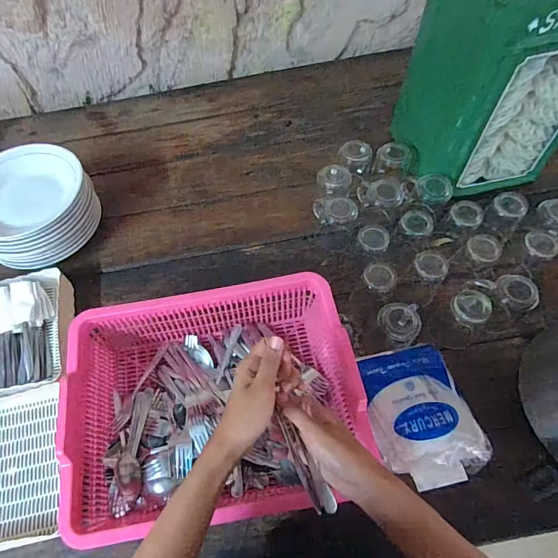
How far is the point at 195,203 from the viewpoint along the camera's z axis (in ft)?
2.715

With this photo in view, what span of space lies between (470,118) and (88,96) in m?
0.917

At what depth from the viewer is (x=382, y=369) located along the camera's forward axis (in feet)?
1.904

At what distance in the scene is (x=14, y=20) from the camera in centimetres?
84.1

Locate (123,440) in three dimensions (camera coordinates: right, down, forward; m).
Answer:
(-0.227, 0.236, 0.538)

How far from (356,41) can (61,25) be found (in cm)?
72.0

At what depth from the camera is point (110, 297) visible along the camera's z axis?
0.704m

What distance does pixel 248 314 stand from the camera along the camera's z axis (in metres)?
0.654

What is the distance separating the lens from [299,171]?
86.1 cm

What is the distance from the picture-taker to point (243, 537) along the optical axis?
522 mm

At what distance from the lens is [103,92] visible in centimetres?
103.3

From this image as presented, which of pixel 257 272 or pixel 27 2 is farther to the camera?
pixel 27 2

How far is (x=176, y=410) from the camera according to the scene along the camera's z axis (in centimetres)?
56.0

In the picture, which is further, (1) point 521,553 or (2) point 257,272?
(1) point 521,553

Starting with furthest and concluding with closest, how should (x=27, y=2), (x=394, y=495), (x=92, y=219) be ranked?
(x=27, y=2)
(x=92, y=219)
(x=394, y=495)

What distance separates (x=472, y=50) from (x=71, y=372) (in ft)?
2.453

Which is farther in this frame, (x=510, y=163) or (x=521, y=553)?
(x=521, y=553)

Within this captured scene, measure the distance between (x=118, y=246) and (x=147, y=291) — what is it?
0.381ft

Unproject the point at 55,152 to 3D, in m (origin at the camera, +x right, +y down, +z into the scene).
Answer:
(-0.410, -0.230, 0.701)

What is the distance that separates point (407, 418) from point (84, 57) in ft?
3.469

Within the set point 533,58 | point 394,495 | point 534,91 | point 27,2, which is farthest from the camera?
point 27,2

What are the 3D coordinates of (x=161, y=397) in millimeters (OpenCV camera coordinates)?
(-185, 186, 589)

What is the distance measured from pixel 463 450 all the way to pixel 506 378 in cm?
15.7
